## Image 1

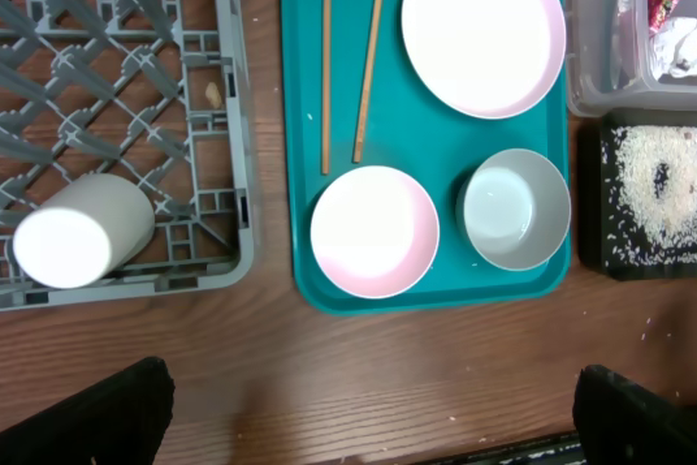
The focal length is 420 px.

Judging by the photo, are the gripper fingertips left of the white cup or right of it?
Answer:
right
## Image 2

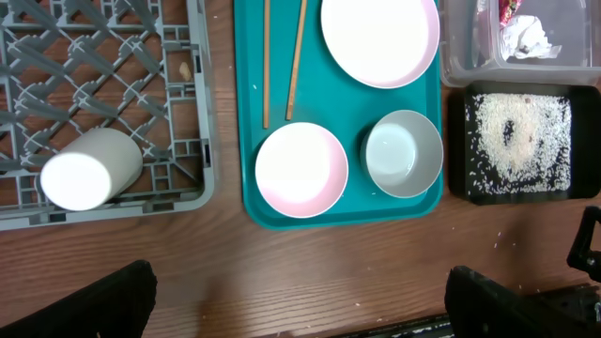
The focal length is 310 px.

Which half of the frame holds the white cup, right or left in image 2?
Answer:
left
